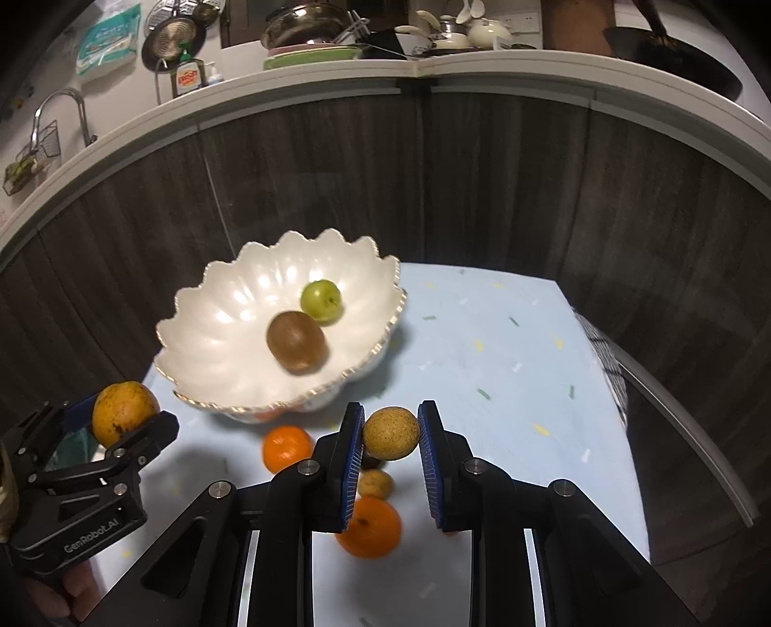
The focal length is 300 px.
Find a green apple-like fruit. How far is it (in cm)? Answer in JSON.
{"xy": [322, 299], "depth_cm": 31.8}
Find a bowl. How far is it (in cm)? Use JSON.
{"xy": [218, 362], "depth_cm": 30.1}
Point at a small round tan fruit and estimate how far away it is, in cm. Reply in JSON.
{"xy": [392, 432], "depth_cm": 10.3}
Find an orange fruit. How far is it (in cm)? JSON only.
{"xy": [373, 534], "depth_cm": 15.8}
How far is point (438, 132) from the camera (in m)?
0.50
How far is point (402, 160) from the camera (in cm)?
56.9
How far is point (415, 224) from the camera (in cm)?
69.1
